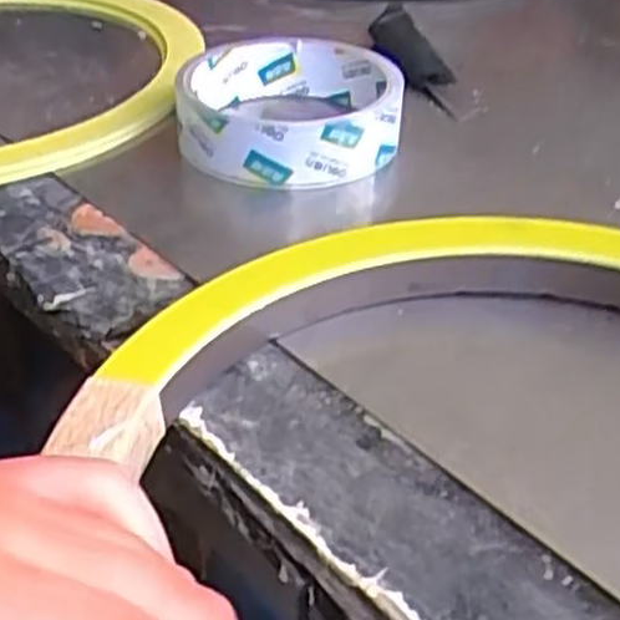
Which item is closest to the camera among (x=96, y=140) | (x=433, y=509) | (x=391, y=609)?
(x=391, y=609)

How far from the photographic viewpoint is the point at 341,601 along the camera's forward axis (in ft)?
0.692

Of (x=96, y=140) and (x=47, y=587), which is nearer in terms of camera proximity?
(x=47, y=587)

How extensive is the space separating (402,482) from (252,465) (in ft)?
0.123

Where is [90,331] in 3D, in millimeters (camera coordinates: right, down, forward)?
(-65, 6, 279)

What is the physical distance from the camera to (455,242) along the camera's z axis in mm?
288

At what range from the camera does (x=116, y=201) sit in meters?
0.344

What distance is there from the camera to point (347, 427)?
25.0 cm

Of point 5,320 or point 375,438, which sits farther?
point 5,320

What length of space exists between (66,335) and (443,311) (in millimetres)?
116

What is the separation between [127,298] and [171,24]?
22.6cm

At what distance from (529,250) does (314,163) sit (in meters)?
0.092

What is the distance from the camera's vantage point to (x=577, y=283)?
0.947ft

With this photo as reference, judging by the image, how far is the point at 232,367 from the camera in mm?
266

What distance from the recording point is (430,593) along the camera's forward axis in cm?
20.9

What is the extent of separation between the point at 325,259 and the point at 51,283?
0.291ft

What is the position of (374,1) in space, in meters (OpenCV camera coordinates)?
(0.034, -0.164, 0.502)

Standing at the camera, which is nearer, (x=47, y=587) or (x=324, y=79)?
(x=47, y=587)

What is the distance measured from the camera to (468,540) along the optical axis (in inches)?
8.66

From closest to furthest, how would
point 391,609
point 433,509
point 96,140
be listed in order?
point 391,609
point 433,509
point 96,140

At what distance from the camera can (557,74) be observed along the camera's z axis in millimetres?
417

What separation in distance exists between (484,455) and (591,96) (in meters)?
0.222

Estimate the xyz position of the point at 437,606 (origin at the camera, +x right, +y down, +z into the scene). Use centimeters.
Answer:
(2.7, 6.4, 20.6)
